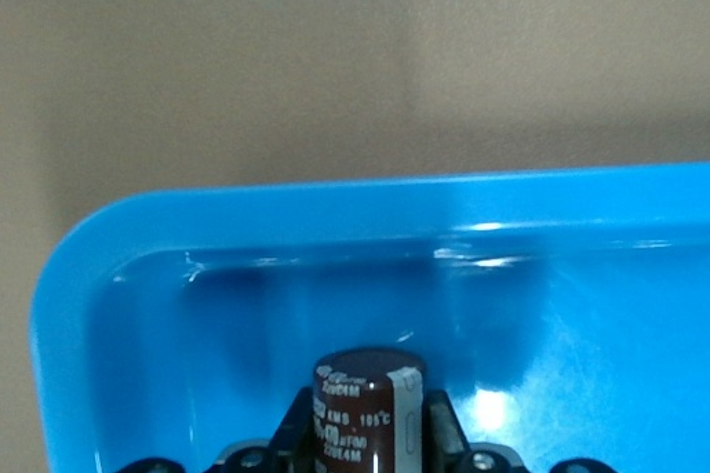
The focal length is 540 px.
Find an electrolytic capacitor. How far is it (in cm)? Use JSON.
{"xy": [364, 448], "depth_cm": 13.0}
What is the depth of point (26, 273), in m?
0.152
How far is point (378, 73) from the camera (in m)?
0.145
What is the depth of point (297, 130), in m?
0.147
